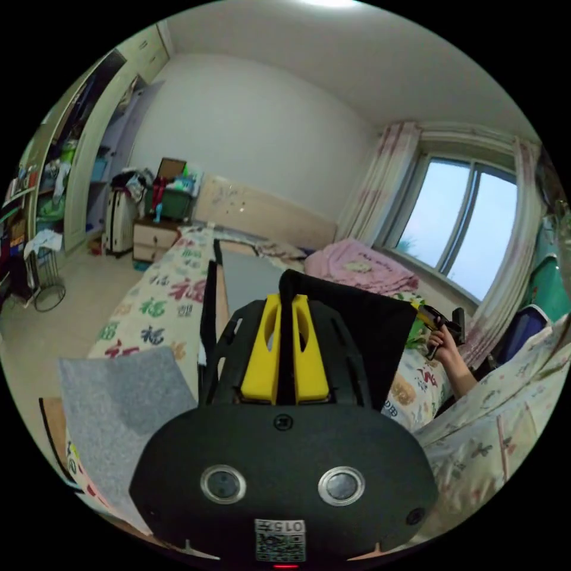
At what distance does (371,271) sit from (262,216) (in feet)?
5.432

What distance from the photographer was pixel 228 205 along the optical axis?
6.582ft

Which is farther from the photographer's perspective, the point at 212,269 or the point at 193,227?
the point at 193,227

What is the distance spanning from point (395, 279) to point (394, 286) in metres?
0.076

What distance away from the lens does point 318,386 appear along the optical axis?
0.063m

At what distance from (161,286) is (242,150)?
211.2 cm

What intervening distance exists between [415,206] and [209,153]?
9.490 feet

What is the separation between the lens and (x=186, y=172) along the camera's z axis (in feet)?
5.109

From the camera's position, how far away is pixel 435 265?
152.0 centimetres

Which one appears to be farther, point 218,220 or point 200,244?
point 218,220

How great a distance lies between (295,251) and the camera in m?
1.999

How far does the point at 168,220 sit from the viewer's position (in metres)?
1.582

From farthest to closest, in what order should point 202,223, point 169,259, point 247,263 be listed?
point 202,223 → point 247,263 → point 169,259

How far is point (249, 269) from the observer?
1.293 metres

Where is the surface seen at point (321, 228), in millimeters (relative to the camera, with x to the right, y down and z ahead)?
(549, -1016, 2579)

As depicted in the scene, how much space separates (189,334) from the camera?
1.782ft

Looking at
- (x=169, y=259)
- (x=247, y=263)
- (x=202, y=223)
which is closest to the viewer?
(x=169, y=259)

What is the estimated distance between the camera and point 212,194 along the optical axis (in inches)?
73.46

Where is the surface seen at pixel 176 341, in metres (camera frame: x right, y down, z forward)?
(-0.390, 0.174, 0.495)

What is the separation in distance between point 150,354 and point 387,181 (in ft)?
9.008

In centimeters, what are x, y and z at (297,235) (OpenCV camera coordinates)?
(15.5, -86.1, 251.5)

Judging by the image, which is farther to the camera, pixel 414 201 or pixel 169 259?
pixel 414 201

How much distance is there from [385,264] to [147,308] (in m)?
1.780
